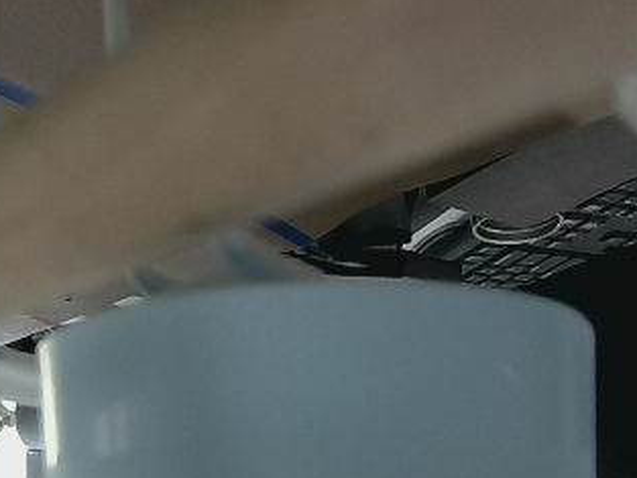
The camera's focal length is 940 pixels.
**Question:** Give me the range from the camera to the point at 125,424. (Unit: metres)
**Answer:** 0.107 metres

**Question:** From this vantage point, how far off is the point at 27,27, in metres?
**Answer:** 0.324 metres

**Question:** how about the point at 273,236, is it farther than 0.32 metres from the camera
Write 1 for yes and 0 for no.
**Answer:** 1

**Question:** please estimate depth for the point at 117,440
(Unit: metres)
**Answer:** 0.108 metres

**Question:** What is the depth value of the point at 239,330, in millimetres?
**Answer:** 103 millimetres

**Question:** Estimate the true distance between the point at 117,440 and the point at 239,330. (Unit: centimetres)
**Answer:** 2.1 centimetres

